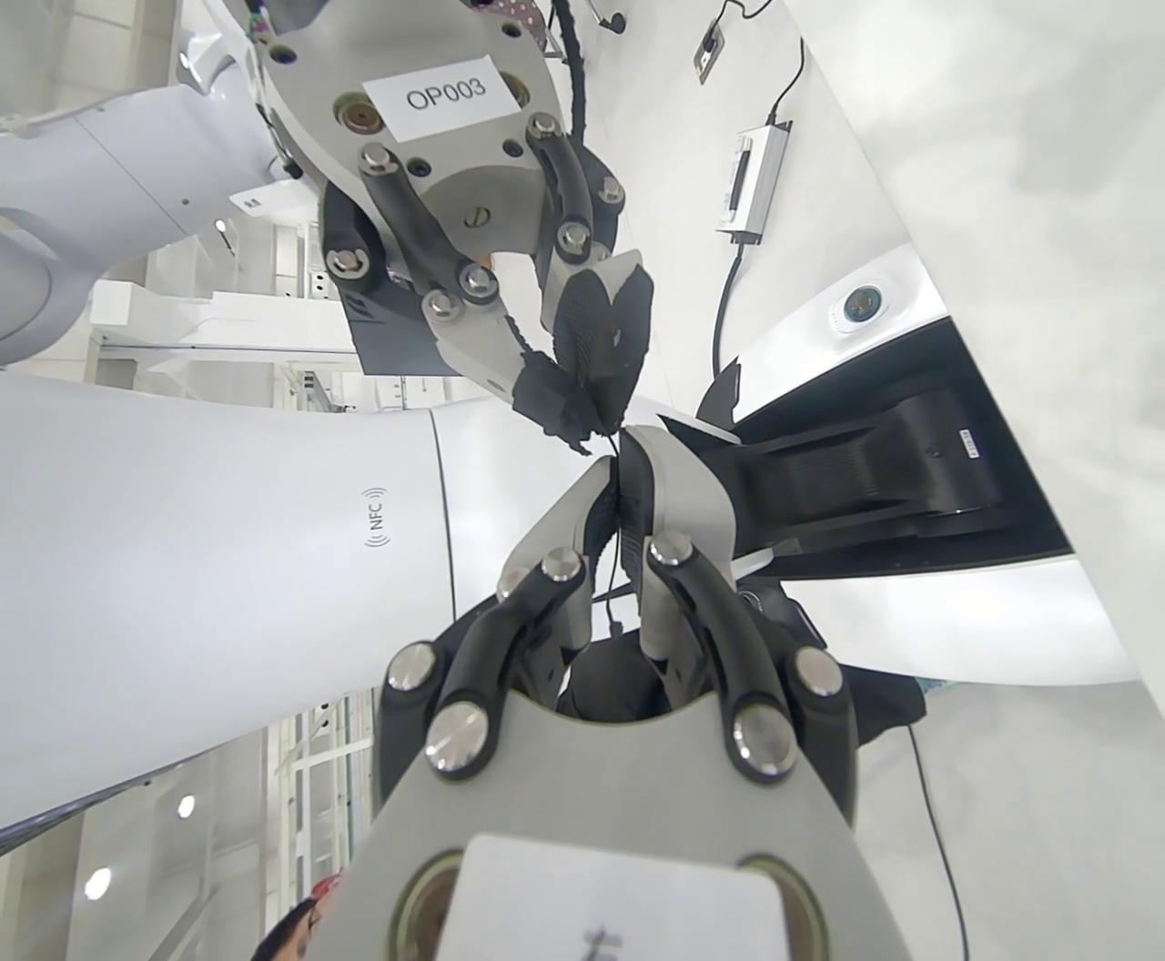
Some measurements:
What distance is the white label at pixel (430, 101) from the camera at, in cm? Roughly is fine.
11 cm
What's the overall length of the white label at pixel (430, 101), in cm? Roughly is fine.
4 cm
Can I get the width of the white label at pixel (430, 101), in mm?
17 mm
